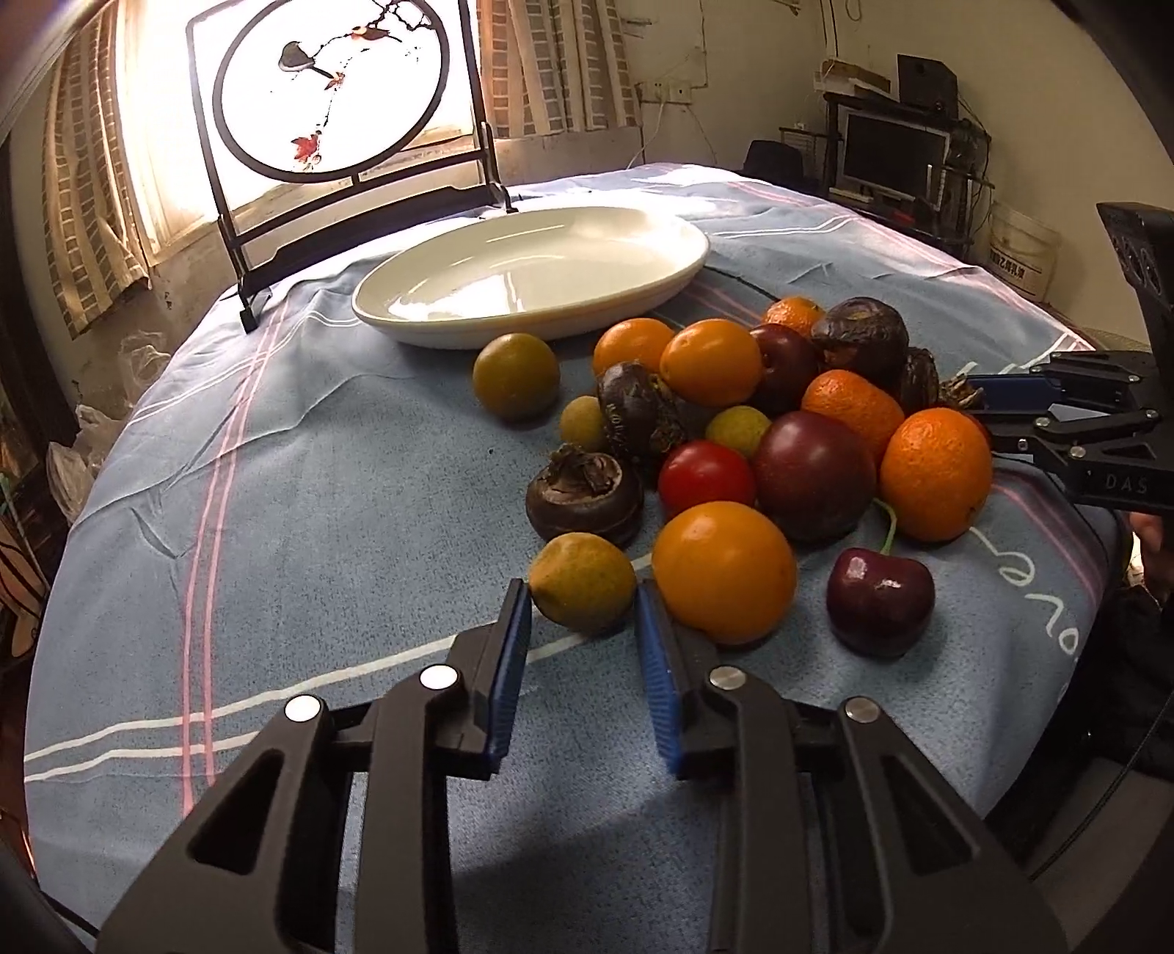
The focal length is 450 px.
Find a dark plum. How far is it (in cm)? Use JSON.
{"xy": [815, 475], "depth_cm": 11.5}
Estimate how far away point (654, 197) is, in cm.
54.7
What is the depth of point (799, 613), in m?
0.11
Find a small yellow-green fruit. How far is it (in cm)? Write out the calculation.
Position in the image: (582, 582)
Edges: (561, 625), (605, 539)
Size in the image = sqrt((605 - 561)^2 + (625 - 539)^2) = 97 px
True size: about 2.5 cm
Distance = focal length * true size / size in the image = 450 * 2.5 / 97 = 11.6 cm
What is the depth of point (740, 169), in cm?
123.3
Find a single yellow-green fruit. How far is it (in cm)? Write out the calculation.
Position in the image: (516, 376)
Edges: (516, 333), (516, 422)
Size in the image = 422 - 333 = 89 px
True size: about 3.9 cm
Distance = focal length * true size / size in the image = 450 * 3.9 / 89 = 19.7 cm
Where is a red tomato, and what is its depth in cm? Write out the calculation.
Position in the image: (706, 478)
Edges: (658, 484), (751, 468)
Size in the image = sqrt((751 - 658)^2 + (484 - 468)^2) = 94 px
True size: about 2.9 cm
Distance = focal length * true size / size in the image = 450 * 2.9 / 94 = 13.9 cm
